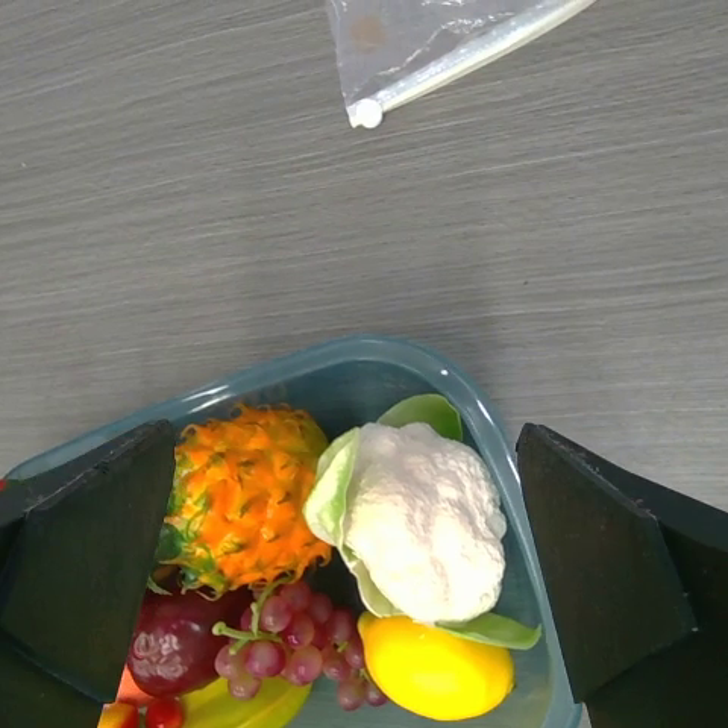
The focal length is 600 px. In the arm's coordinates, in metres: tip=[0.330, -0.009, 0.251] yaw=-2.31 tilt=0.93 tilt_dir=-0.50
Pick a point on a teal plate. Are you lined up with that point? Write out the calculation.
Teal plate: pixel (307, 364)
Spot straight below the gripper: (444, 403)
Error right in the image ≈ -0.072 m
Error up in the image ≈ 0.020 m
Image right, in the arm's axes = (cos(yaw), sin(yaw)) = (cos(-2.31), sin(-2.31)) = (-0.674, -0.739)
Image up, in the arm's axes = (-sin(yaw), cos(yaw)) = (0.739, -0.674)
Move = error right * image right + error up * image up = -0.072 * (-0.674, -0.739) + 0.020 * (0.739, -0.674) = (0.063, 0.040) m
Target = tip + move = (0.330, -0.009) + (0.063, 0.040) = (0.393, 0.031) m
Distance to move = sqrt(0.063^2 + 0.040^2) = 0.075 m
Lined up (within 0.02 m)? 0.075 >= 0.02, so no
